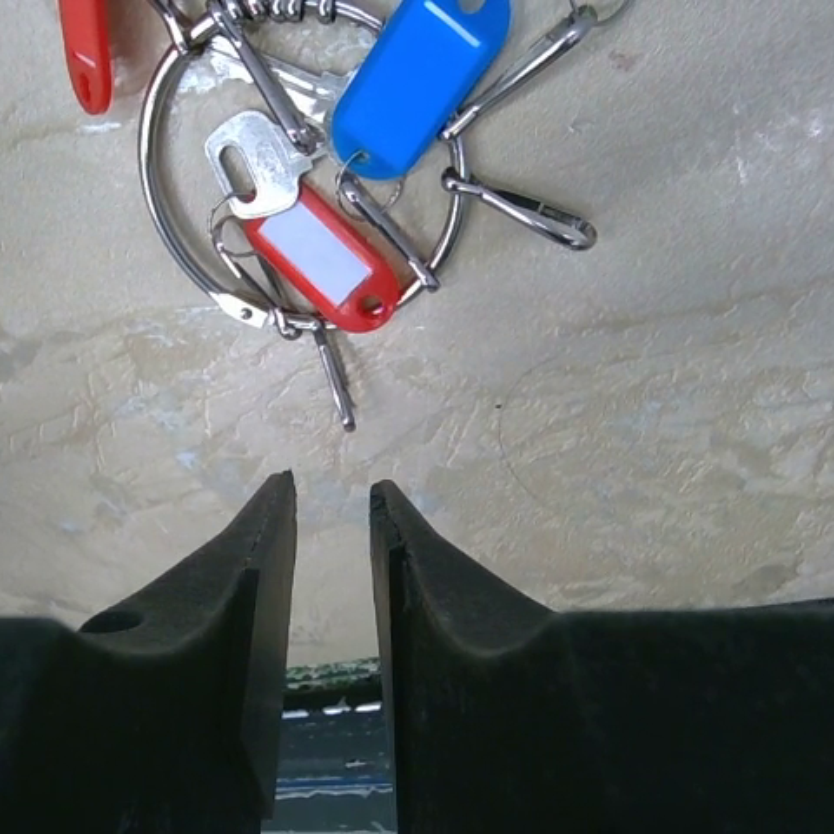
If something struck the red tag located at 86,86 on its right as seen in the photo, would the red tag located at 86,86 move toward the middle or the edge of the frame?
the edge
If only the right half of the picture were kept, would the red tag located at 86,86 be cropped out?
yes
